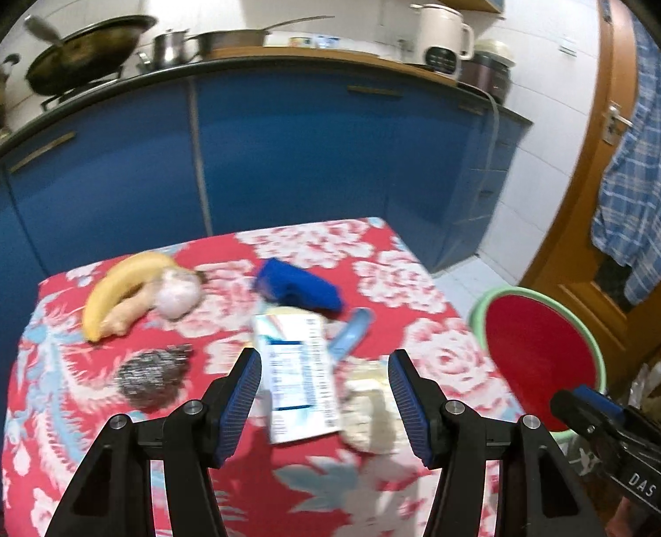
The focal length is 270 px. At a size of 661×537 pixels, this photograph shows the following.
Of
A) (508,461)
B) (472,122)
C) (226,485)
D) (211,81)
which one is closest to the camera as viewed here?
(508,461)

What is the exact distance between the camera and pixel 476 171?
0.86 metres

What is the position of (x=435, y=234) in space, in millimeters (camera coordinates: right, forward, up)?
(394, 960, 131)

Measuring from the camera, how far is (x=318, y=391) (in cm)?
17.3

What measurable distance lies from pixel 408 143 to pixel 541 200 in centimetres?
80.2

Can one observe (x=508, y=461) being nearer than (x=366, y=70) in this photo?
Yes

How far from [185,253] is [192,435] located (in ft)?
1.02

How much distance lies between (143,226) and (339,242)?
36.5cm

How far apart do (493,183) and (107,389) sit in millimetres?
1306

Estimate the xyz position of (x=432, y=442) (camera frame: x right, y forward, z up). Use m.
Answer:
(0.030, 0.062, -0.049)

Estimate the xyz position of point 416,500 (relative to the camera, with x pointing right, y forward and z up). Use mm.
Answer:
(63, 134, -164)

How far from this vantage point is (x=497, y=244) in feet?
3.92

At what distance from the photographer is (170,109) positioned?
1.069 feet

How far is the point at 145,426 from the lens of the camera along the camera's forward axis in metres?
0.06

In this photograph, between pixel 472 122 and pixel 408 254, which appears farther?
pixel 472 122

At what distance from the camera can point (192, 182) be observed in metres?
0.43

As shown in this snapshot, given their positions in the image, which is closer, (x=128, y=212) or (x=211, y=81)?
(x=211, y=81)

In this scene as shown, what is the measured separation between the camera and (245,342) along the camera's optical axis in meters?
0.23

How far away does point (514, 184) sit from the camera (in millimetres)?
1013

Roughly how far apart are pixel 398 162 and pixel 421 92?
0.20 metres

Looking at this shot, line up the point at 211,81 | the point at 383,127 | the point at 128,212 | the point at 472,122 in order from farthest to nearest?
the point at 472,122
the point at 383,127
the point at 128,212
the point at 211,81

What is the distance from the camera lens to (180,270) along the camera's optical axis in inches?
9.82

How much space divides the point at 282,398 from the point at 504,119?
44.39 inches
